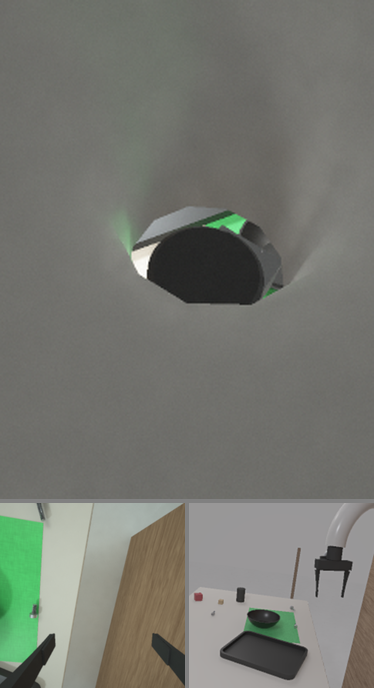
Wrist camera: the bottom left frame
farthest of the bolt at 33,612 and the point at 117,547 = The point at 117,547.
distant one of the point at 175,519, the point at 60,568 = The point at 175,519.
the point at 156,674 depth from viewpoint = 427 mm.
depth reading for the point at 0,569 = 246 mm.
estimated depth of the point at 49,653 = 121 mm.
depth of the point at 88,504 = 229 mm.
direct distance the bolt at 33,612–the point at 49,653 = 157 mm.
